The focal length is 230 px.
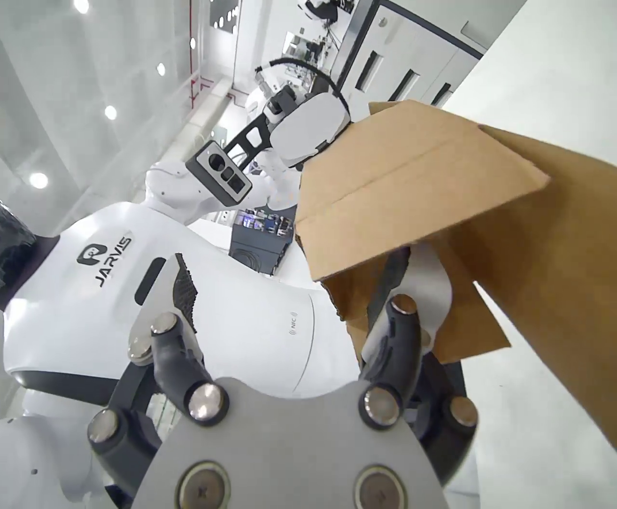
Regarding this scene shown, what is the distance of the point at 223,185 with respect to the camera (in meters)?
0.248

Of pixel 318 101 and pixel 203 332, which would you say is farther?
pixel 203 332

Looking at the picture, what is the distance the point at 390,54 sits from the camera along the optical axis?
0.642 m

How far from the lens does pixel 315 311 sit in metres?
0.431

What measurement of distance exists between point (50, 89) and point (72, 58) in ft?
1.716

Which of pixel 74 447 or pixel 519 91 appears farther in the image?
pixel 519 91

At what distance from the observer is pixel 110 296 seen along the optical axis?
28.1 centimetres

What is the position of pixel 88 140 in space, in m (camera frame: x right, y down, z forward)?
(-2.976, -1.579, 3.199)

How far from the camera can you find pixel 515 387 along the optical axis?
25.8 cm

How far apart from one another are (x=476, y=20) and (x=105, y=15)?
4.535 meters

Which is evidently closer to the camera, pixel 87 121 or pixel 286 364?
pixel 286 364

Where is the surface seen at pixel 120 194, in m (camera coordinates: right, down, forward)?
(-3.140, -0.979, 4.085)

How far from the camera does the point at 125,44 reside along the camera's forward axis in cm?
326.0

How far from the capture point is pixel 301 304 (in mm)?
430

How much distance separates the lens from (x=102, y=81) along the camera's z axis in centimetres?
312.0

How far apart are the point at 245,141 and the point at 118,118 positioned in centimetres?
481.0

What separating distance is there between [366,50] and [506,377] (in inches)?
33.19

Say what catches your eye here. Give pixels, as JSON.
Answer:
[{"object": "carton", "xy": [409, 164]}]
